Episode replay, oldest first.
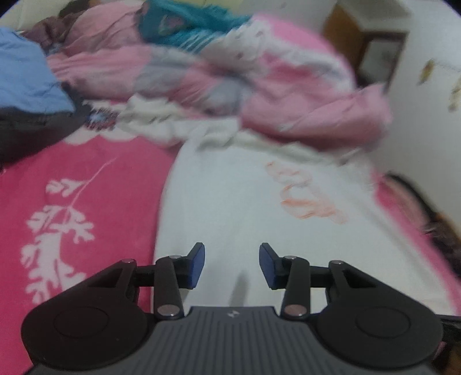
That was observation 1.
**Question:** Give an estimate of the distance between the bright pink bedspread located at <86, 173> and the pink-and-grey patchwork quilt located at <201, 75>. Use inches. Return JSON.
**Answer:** {"value_in": 21.6}

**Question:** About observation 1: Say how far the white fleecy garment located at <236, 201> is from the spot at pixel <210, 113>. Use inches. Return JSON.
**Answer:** {"value_in": 16.8}

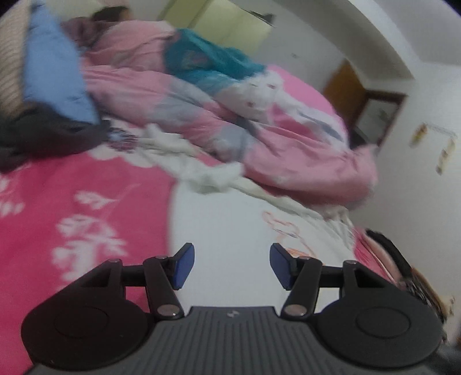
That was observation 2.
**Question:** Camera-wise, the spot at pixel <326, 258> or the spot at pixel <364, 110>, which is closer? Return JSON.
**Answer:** {"value": "spot at pixel <326, 258>"}

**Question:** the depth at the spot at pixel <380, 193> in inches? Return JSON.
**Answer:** {"value_in": 70.5}

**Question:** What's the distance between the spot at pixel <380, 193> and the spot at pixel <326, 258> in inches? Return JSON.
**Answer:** {"value_in": 73.3}

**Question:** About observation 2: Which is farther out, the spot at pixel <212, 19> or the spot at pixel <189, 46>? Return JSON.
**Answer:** {"value": "spot at pixel <212, 19>"}

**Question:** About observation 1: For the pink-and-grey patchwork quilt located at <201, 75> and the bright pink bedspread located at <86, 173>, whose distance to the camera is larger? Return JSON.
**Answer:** {"value": "pink-and-grey patchwork quilt"}

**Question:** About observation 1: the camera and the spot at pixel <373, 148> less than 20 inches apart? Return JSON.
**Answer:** {"value": false}

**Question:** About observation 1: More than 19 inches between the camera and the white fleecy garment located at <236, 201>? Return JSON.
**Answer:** {"value": false}

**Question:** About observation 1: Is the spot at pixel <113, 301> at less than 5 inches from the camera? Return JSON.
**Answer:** {"value": true}

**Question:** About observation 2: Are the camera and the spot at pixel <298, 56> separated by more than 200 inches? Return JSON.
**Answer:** {"value": false}

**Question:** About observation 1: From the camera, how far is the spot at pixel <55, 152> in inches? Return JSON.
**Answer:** {"value_in": 8.8}

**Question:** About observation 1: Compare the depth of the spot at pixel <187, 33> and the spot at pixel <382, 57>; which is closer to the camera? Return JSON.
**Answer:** {"value": "spot at pixel <187, 33>"}

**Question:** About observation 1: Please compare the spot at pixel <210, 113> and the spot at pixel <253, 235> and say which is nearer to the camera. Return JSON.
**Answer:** {"value": "spot at pixel <253, 235>"}

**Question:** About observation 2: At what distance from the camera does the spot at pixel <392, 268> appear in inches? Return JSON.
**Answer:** {"value_in": 25.2}

